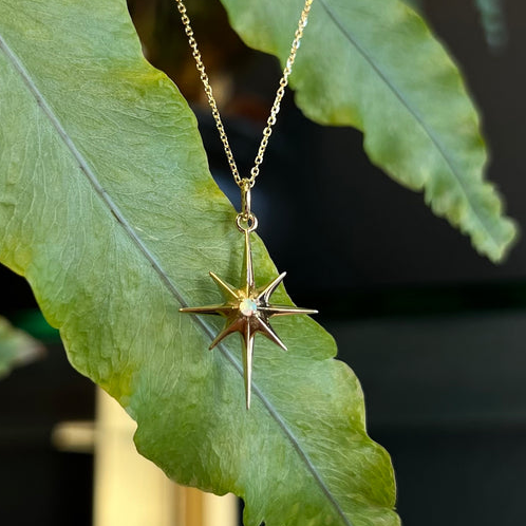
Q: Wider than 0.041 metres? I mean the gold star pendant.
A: No
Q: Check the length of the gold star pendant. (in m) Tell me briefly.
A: About 0.029 metres, I think.
